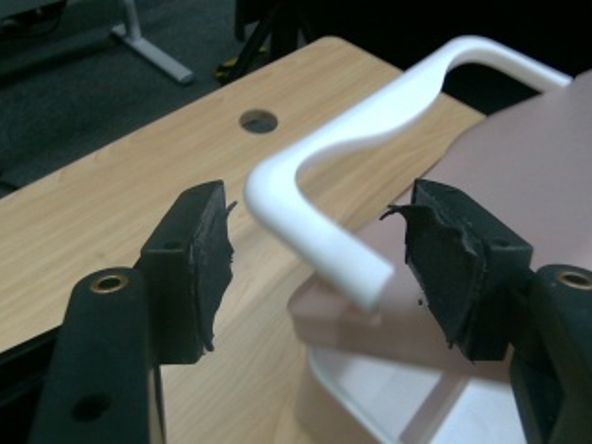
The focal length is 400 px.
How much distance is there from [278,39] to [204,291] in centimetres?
162.4

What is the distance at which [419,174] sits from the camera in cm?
48.6

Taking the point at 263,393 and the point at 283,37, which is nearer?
the point at 263,393

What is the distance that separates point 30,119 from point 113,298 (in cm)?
167.0

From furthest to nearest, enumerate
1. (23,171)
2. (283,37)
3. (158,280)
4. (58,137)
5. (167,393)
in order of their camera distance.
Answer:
(283,37) > (58,137) > (23,171) > (167,393) > (158,280)

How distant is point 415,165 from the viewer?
49.6 centimetres

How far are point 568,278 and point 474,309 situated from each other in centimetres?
1.8

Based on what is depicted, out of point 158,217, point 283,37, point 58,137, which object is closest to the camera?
point 158,217

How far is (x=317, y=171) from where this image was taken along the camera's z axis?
47.0 centimetres

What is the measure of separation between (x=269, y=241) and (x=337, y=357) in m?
0.190

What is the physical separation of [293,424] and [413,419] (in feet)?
0.401

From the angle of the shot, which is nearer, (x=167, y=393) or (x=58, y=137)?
(x=167, y=393)

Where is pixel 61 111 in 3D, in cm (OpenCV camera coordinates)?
(-85.8, -40.4, 144.7)

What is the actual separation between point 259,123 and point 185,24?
167.1 centimetres

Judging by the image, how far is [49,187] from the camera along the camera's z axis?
0.415 m

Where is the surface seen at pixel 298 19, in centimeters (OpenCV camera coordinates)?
(1.0, -75.1, 147.7)

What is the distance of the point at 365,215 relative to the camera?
0.438 m

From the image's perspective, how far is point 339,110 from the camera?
54.4cm

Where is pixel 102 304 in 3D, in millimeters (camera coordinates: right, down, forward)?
(-32, 14, 66)

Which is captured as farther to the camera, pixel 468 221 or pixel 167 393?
pixel 167 393

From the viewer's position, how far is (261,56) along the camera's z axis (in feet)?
5.555

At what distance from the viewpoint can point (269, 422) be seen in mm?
303

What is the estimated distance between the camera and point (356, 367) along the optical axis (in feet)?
0.744
